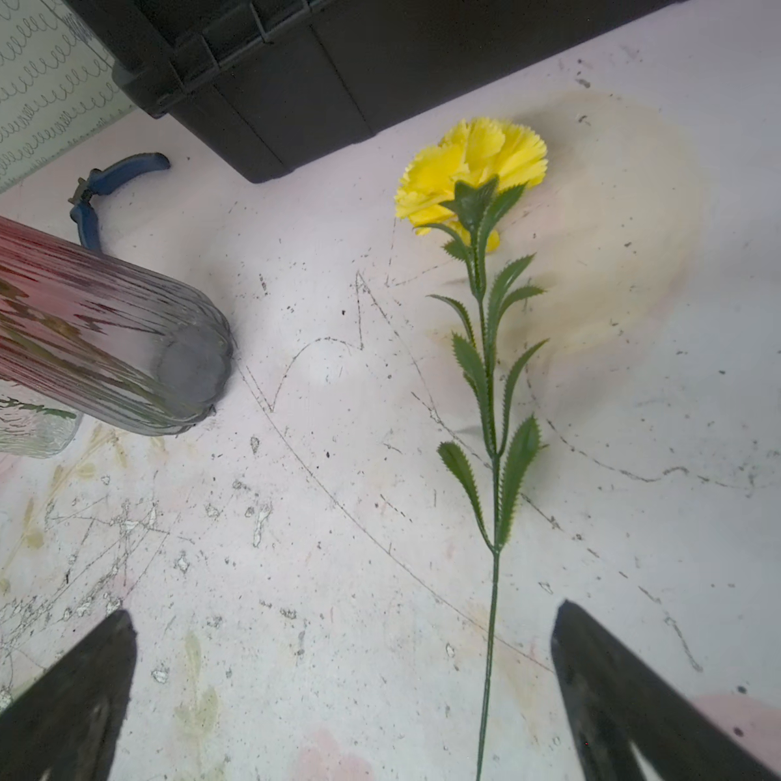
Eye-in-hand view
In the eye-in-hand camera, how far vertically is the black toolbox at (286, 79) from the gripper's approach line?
Looks like 121 millimeters up.

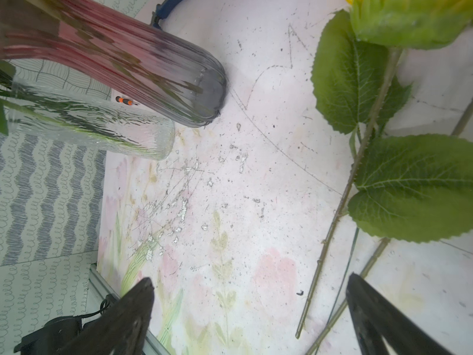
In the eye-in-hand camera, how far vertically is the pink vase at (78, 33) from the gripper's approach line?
Looks like 113 millimeters up.

